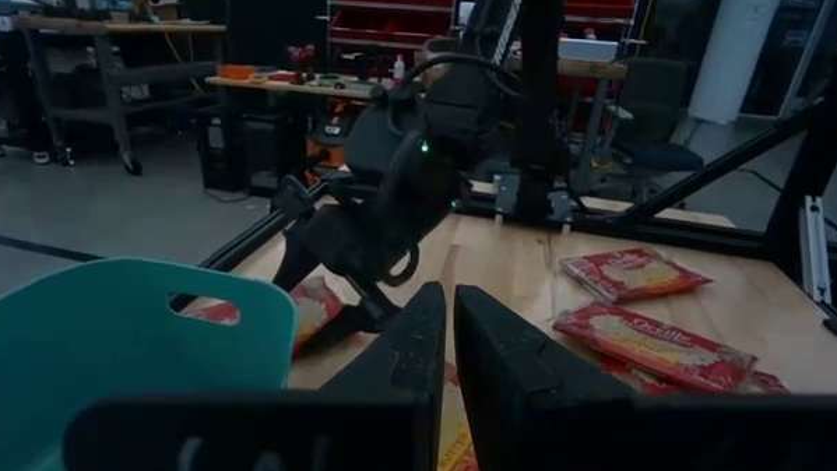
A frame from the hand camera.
- move to the red popcorn bag at column 700, row 364 in tool frame (inches): right 10.0, down 8.1 and forward 9.9
- move to the basket at column 77, row 341 in tool frame (inches): left 9.9, down 5.2 and forward 7.0
